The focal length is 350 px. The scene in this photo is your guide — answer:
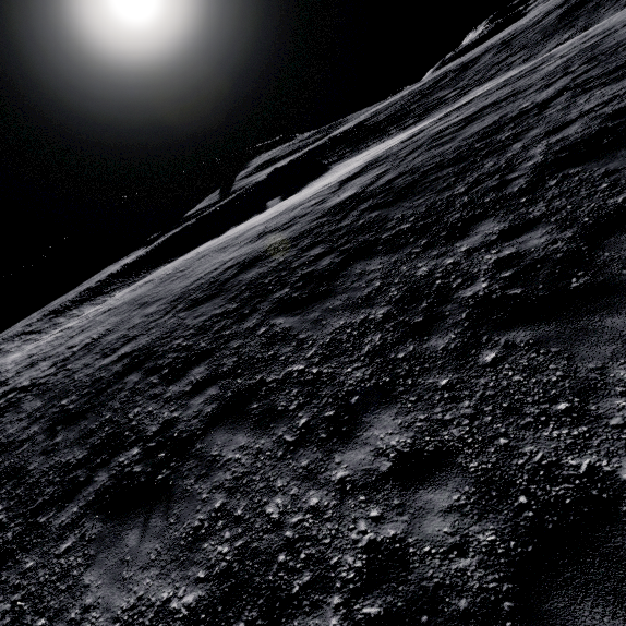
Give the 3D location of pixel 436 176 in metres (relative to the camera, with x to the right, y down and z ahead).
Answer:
(3.22, -3.57, 9.05)

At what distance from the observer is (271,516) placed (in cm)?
358

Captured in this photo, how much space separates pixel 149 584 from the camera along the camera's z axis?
361 cm

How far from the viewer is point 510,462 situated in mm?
2946

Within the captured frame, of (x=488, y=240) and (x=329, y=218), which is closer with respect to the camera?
(x=488, y=240)

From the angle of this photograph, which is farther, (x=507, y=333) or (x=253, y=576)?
(x=507, y=333)

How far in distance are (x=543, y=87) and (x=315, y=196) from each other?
819cm

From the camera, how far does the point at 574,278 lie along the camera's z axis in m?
4.15

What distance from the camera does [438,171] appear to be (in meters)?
9.23

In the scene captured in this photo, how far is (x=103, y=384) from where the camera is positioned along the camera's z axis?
27.2 feet

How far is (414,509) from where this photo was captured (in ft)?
9.85

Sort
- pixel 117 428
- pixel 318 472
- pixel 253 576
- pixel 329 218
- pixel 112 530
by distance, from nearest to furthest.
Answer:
1. pixel 253 576
2. pixel 318 472
3. pixel 112 530
4. pixel 117 428
5. pixel 329 218

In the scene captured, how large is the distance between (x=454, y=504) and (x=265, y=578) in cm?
179

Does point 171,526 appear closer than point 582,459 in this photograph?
No

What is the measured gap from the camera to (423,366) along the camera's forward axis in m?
4.21

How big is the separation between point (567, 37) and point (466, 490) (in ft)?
107

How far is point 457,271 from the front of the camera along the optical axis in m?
5.36

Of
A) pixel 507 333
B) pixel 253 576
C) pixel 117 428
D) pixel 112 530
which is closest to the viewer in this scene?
pixel 253 576

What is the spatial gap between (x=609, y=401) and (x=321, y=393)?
2.98 m

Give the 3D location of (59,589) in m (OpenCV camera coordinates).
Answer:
(-2.95, 3.21, 4.09)

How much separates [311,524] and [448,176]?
27.3 feet

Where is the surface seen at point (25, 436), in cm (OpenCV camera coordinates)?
(-650, 279, 794)

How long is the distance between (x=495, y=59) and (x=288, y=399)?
122ft
